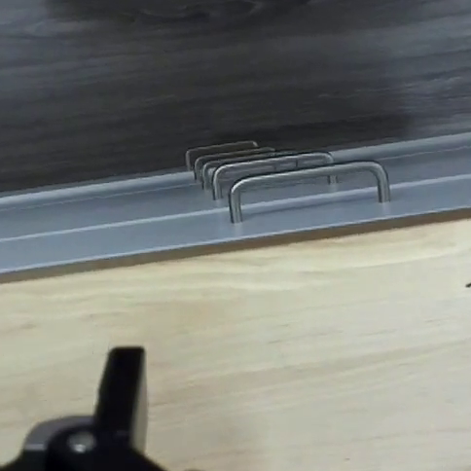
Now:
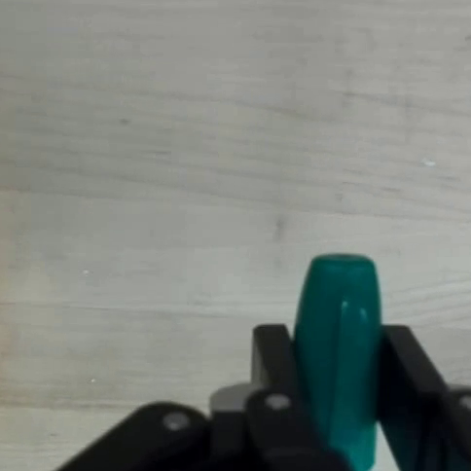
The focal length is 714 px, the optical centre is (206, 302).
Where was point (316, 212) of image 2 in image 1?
out of view
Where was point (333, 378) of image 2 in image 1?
moved
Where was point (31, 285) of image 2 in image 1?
out of view
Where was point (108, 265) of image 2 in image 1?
out of view
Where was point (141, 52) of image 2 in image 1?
[353, 418]
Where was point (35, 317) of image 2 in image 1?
out of view
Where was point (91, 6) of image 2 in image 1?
[320, 401]
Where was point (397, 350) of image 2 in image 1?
on the gripper
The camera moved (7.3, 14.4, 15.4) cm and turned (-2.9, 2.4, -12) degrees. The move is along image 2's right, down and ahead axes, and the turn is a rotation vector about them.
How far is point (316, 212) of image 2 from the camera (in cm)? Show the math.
In image 1: out of view, so can't triangulate
Depth ≈ 26.5 cm
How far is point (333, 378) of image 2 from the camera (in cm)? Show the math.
In image 1: it moved, so can't triangulate
Depth ≈ 15.8 cm
